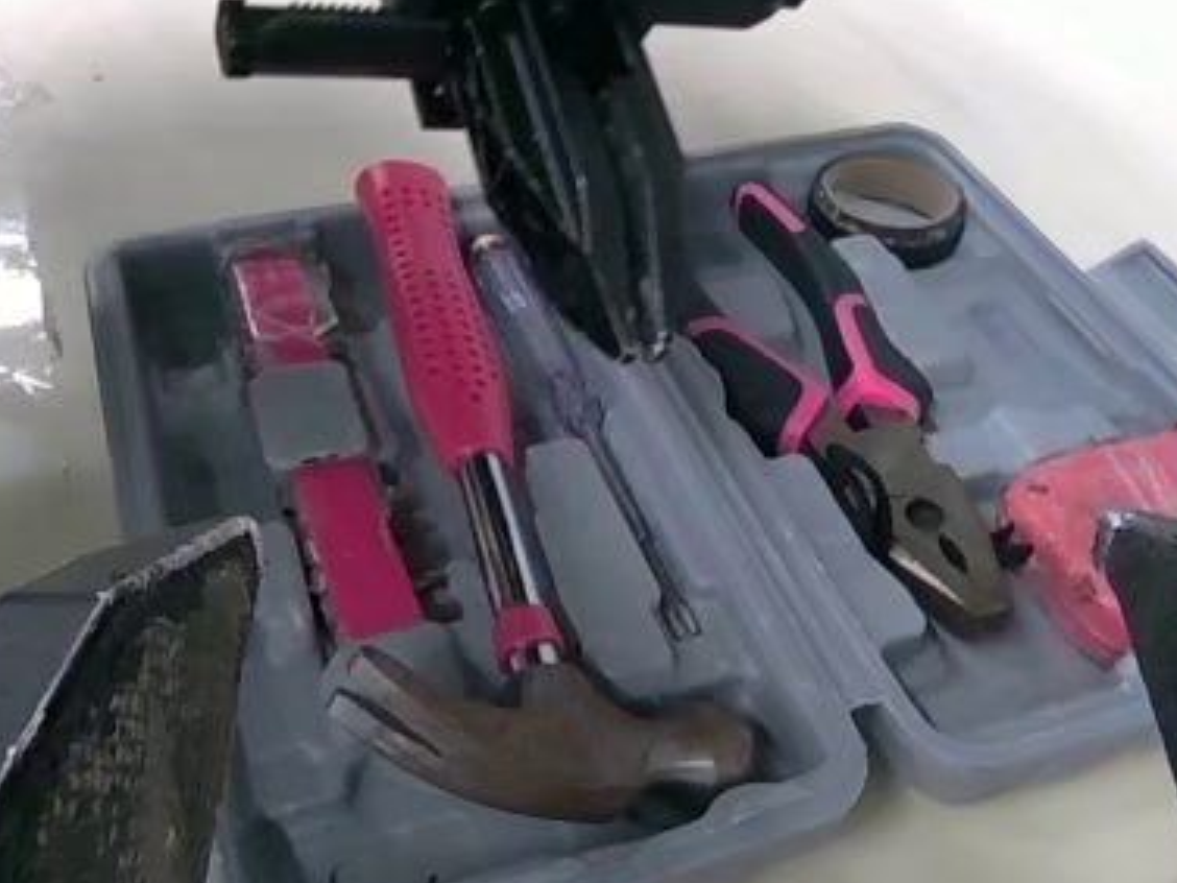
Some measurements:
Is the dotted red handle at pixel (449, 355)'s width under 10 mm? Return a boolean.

False

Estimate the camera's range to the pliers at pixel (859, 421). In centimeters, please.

That's 28.2 cm.

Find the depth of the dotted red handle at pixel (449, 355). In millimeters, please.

I'd say 275 mm.

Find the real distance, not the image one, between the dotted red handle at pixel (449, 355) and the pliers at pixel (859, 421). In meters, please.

About 0.095 m, straight-line.

